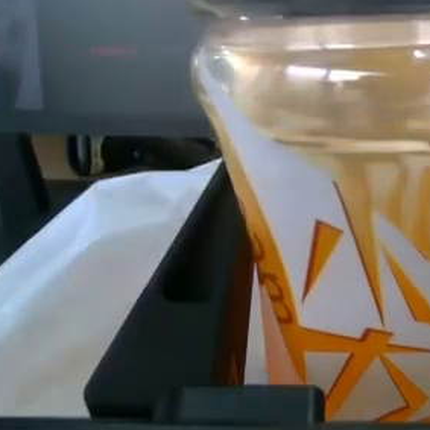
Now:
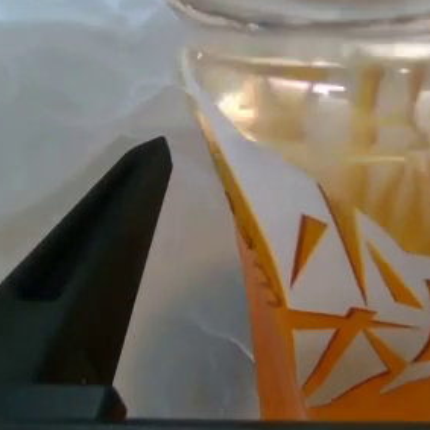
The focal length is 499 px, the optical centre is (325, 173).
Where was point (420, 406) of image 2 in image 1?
out of view
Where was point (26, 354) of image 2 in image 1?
on the gripper
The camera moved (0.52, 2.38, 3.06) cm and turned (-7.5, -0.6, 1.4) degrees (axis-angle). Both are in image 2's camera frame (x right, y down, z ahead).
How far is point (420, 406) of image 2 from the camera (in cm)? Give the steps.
Same point in image 1: out of view, so can't triangulate
Depth by eye ≈ 8.7 cm
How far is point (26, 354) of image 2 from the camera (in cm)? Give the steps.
Same point in image 1: it moves with the camera, so can't triangulate
Depth by eye ≈ 6.4 cm
